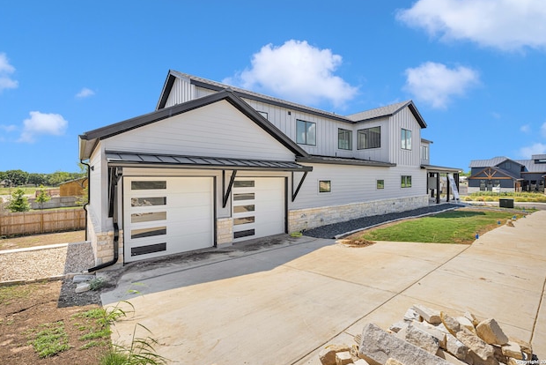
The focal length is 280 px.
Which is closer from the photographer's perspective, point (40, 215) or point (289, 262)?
point (289, 262)

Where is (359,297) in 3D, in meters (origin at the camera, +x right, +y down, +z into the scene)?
(1.71, 2.27, 5.46)

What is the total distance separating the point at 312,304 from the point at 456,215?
16.4 meters

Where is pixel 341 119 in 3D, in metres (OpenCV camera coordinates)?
(4.49, -4.14, 18.18)

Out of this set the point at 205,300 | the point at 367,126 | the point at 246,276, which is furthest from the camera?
the point at 367,126

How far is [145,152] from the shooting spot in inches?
315

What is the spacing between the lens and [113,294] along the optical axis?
5.78 m

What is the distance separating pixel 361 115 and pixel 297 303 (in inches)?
703

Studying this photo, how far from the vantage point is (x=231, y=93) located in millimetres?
9610

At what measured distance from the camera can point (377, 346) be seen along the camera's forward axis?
320 cm

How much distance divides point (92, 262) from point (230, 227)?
424 cm

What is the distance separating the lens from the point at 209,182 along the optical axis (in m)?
9.45

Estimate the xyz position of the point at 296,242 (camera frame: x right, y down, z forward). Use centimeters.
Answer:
(88, 228, 1045)

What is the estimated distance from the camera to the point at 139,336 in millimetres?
4167

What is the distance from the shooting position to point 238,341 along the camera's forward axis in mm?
3976

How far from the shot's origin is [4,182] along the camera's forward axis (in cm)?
6932

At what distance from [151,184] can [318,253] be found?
18.5 feet

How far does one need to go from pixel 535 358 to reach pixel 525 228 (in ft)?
40.9

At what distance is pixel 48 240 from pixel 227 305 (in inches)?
463

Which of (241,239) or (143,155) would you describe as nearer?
(143,155)

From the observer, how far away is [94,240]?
8.21 metres

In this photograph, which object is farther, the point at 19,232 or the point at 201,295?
the point at 19,232

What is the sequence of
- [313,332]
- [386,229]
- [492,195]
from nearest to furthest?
[313,332]
[386,229]
[492,195]
